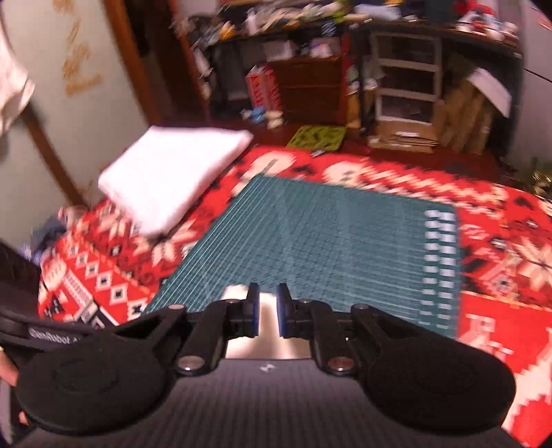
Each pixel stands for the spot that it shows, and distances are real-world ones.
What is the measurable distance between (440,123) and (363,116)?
0.50 meters

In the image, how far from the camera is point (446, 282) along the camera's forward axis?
0.642 ft

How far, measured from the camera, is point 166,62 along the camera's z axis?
6.533 feet

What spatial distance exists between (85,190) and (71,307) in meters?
1.31

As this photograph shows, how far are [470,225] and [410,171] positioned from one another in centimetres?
12.8

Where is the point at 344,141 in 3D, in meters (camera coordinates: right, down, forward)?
(0.458, -0.499, 1.389)

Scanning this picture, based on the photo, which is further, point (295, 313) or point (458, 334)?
point (458, 334)

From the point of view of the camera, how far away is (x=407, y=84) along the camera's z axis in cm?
128.0

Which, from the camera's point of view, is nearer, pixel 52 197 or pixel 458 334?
pixel 458 334

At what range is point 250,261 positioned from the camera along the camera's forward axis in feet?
0.89

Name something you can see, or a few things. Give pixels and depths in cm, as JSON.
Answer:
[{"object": "folded white garment", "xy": [173, 176], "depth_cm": 37.6}]

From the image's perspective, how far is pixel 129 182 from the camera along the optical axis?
1.291 feet

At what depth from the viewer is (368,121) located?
4.566ft

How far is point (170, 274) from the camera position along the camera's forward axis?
0.28 m

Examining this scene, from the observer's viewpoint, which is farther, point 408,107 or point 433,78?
point 408,107

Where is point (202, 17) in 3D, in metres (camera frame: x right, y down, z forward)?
(-0.542, -1.785, 1.584)

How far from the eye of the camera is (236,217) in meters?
0.33

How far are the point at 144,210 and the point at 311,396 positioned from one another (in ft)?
1.13
